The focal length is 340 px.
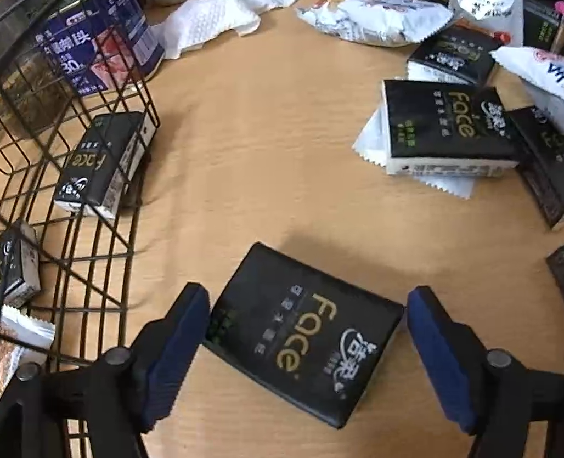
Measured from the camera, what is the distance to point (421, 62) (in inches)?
6.30

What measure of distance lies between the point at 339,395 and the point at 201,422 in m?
0.063

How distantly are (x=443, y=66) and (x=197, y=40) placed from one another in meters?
0.176

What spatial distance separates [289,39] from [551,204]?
204 millimetres

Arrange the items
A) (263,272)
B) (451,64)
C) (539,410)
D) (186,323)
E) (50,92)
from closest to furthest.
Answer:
(539,410) < (186,323) < (263,272) < (451,64) < (50,92)

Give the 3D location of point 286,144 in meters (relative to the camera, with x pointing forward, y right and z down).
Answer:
(0.175, 0.002, -0.045)

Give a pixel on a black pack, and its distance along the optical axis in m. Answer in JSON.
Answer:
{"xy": [310, 334], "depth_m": 0.111}

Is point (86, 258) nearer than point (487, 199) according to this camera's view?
No

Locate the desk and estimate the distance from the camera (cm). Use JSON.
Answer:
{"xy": [255, 156], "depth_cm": 17.5}

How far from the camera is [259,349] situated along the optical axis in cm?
11.2

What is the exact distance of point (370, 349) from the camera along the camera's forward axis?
0.344ft

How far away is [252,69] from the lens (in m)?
0.210

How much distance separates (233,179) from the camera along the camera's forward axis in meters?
0.171

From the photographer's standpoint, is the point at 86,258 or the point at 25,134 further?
the point at 25,134

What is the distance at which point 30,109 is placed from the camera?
0.222 m

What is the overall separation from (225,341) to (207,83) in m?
0.173

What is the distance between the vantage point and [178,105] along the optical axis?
20.8 centimetres

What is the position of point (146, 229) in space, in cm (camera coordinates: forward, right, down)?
(16.9, -7.2, 0.1)

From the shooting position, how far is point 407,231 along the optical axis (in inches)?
5.55
